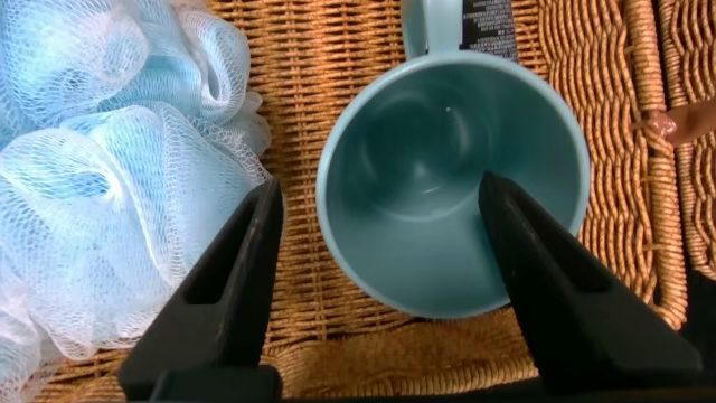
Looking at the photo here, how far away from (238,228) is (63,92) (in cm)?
6.1

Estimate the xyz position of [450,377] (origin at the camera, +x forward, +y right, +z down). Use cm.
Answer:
(14.4, 4.0, 7.1)

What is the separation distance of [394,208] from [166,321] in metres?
0.11

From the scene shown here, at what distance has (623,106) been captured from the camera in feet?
0.56

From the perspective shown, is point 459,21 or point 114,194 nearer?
point 114,194

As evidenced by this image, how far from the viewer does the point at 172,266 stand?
0.10 meters

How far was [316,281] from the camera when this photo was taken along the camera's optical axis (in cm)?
19.4

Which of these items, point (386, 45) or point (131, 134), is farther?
point (386, 45)

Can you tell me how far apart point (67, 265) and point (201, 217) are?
0.120ft

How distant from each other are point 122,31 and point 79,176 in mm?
40

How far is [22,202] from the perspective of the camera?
91 millimetres

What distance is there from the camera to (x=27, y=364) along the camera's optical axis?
100 millimetres

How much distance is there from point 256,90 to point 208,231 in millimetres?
112

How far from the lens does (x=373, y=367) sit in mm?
161

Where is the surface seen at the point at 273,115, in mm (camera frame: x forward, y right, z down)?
(193, -41, -45)

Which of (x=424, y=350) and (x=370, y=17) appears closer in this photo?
(x=424, y=350)

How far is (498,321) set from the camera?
191 mm

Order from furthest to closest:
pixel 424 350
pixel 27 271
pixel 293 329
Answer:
pixel 293 329 > pixel 424 350 > pixel 27 271

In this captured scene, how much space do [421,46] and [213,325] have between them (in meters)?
0.16

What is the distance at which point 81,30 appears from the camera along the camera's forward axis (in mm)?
94

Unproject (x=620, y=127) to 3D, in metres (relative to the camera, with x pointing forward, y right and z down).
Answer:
(0.174, 0.131, -0.036)

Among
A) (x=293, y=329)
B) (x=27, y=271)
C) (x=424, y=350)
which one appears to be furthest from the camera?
(x=293, y=329)

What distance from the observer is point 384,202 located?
0.17 m
